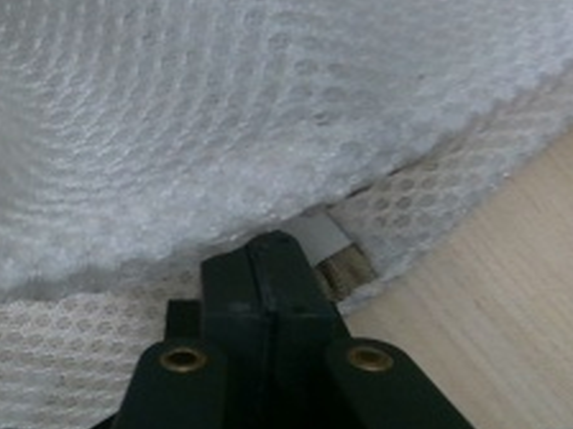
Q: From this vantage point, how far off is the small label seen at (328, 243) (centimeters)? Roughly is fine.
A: 12
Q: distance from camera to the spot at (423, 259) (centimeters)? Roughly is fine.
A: 12
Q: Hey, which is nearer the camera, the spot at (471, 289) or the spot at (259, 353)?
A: spot at (259, 353)
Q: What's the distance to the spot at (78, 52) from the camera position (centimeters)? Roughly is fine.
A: 11
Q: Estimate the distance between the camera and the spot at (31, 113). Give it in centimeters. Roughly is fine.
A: 10
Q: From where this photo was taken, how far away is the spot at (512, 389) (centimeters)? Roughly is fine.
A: 12
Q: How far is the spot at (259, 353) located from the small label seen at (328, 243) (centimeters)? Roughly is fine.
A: 5
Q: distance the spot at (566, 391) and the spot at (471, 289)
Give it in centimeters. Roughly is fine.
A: 3
